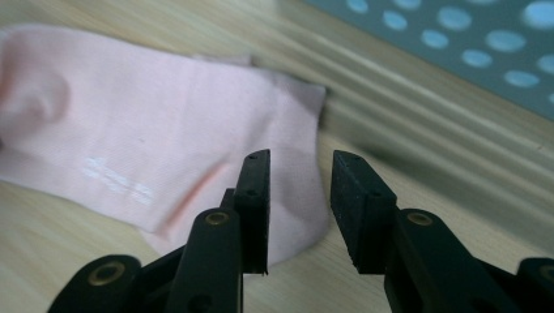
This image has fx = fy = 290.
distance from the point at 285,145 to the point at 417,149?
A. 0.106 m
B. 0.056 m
B.
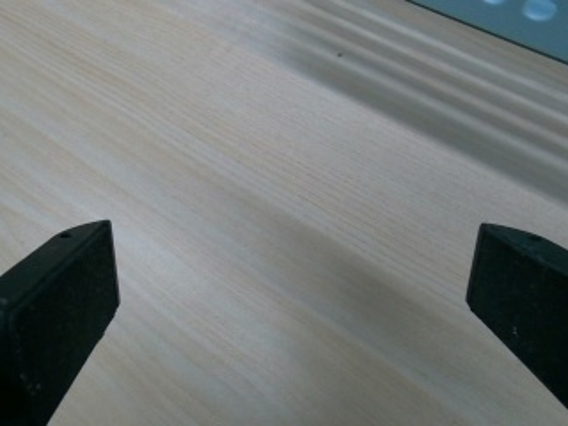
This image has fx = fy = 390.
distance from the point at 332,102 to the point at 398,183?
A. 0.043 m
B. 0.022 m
A.
